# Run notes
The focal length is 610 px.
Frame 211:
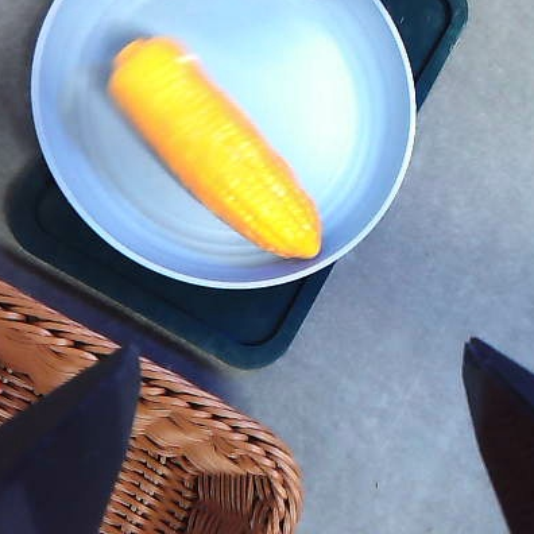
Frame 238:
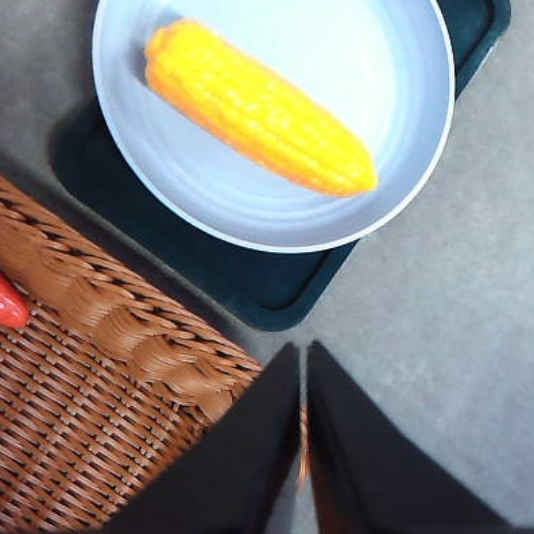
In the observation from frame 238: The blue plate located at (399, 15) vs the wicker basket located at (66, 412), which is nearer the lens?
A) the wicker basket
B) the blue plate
A
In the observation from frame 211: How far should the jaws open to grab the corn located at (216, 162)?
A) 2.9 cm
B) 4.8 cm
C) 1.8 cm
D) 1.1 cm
B
